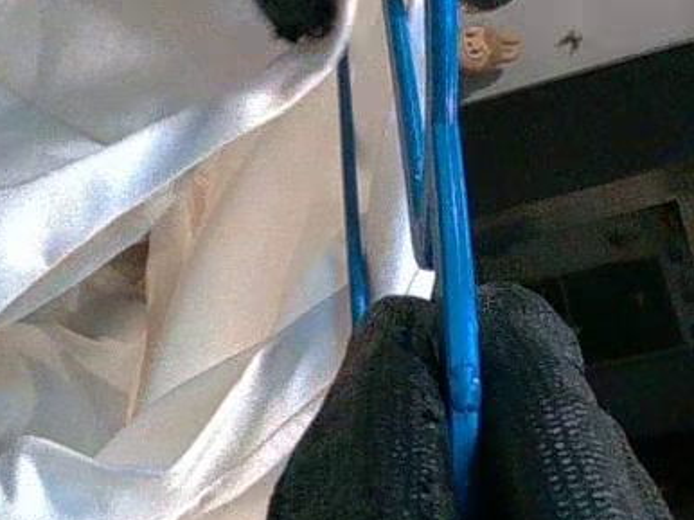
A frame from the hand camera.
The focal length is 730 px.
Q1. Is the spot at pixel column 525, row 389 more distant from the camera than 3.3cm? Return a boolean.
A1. True

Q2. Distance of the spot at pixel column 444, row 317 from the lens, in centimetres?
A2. Estimated at 7.1cm.

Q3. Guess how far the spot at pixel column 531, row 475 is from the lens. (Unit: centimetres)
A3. Roughly 6.1cm.

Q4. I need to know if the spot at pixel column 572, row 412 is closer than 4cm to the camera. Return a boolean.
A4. False

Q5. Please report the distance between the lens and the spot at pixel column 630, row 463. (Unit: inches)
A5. 2.4in.

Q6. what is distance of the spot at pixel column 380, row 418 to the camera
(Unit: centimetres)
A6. I'd estimate 6.5cm.

